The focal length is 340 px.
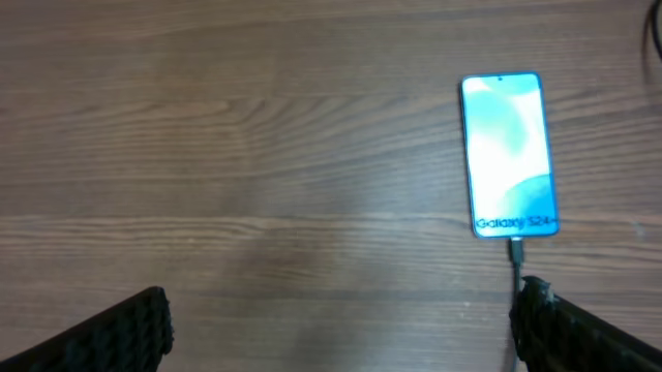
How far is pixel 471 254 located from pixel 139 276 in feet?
1.073

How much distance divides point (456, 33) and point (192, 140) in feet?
0.965

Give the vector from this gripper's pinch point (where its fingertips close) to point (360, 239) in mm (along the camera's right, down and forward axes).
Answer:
(28, 17, 229)

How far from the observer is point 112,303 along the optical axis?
336 mm

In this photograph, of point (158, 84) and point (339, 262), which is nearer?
point (339, 262)

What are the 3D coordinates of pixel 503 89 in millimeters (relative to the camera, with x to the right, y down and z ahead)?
(165, -94, 322)

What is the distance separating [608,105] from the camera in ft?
1.055

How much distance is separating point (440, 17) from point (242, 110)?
0.227 m

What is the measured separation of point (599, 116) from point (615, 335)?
33.6 cm

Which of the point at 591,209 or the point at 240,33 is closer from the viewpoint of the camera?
the point at 591,209

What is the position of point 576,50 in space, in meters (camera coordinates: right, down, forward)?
(0.243, -0.136, 0.331)

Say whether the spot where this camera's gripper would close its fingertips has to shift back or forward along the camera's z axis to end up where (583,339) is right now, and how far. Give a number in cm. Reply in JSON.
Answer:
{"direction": "back", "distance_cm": 2.3}

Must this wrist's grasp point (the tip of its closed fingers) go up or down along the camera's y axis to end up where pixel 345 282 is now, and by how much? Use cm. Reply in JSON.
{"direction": "down", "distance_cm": 5.8}

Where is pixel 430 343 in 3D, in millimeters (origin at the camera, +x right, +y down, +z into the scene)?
(91, 144, 307)

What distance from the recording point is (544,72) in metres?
0.331

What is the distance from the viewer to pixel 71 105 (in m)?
0.368

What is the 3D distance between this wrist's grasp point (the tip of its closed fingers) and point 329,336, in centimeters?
24.5

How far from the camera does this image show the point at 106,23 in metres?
0.378

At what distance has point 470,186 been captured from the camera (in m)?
0.317

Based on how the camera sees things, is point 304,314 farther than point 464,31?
No

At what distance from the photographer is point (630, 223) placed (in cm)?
30.6

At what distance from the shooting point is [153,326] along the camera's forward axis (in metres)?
0.076

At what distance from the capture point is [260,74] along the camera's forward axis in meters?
0.354

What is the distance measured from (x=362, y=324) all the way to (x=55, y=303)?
313 millimetres

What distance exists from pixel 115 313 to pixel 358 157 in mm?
281
